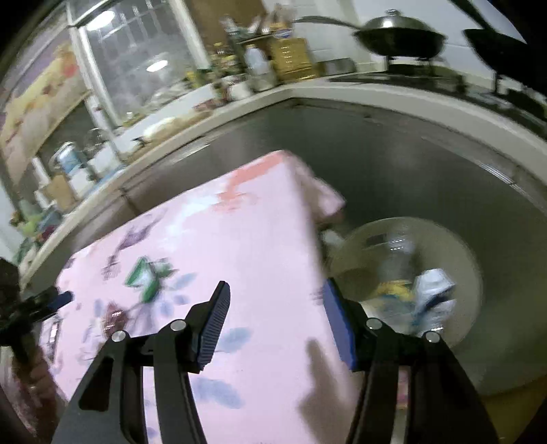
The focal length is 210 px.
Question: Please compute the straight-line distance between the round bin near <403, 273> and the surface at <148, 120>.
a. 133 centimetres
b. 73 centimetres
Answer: a. 133 centimetres

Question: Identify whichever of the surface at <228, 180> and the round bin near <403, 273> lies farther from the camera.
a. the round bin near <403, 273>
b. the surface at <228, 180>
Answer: b. the surface at <228, 180>

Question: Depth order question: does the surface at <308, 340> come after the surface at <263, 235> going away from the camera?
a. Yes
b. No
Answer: b. No

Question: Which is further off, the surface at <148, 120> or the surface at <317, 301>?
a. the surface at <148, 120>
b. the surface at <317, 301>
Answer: a. the surface at <148, 120>

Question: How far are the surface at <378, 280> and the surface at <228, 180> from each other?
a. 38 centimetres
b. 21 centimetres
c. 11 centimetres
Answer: a. 38 centimetres

